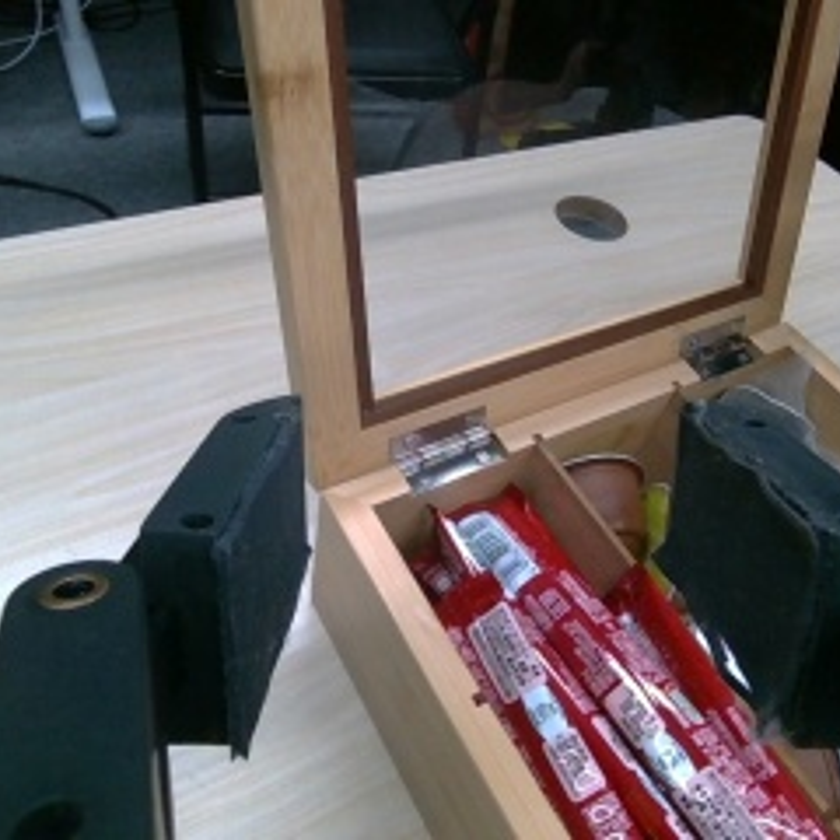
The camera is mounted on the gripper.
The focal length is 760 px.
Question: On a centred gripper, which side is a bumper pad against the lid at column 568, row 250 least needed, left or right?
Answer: Left

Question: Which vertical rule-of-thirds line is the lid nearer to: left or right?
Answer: Right

